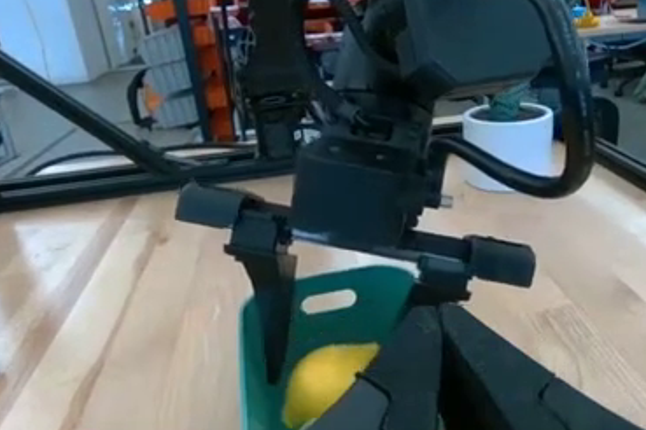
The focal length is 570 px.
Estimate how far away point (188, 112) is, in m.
2.328
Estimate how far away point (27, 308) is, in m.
0.428
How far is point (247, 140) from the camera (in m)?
0.761
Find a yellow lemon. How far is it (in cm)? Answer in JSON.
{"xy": [328, 369], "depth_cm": 28.9}
